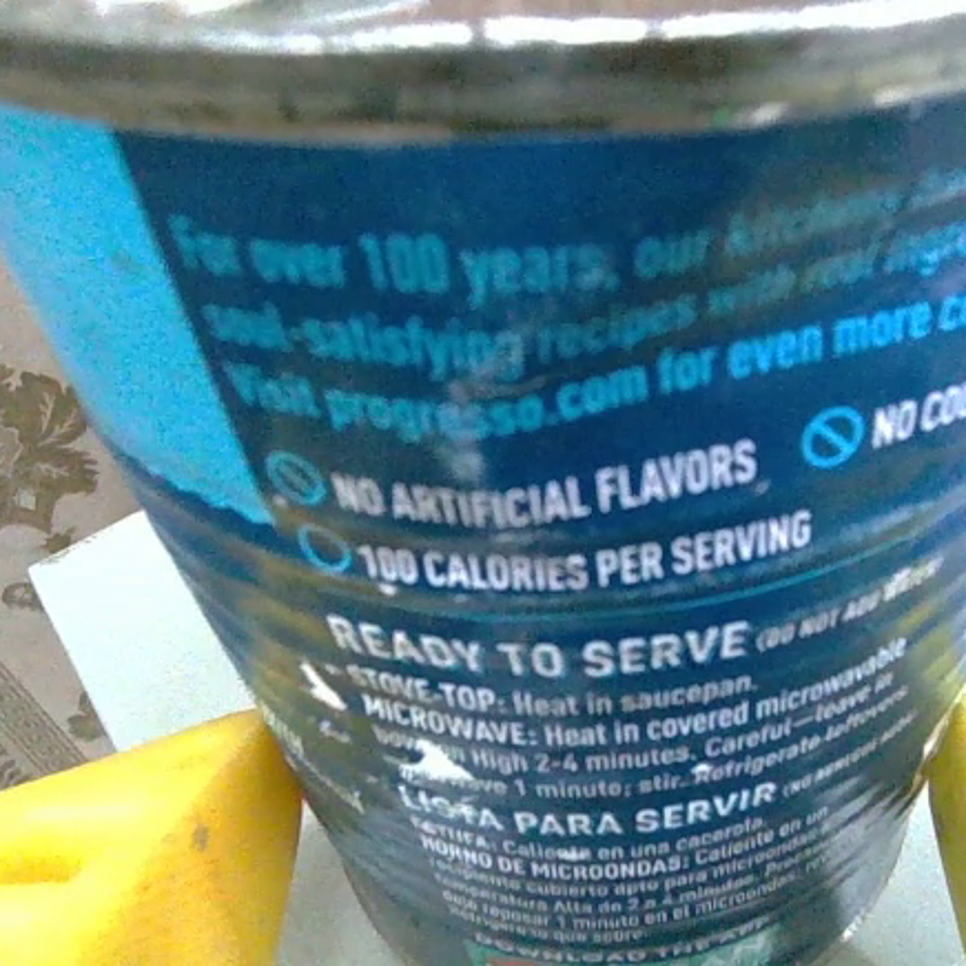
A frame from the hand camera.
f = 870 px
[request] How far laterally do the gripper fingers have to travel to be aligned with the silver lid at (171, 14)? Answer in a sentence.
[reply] The lateral move that lines the hand up with the silver lid at (171, 14) is 2 cm left.
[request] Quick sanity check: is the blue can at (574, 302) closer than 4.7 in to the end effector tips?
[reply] Yes.
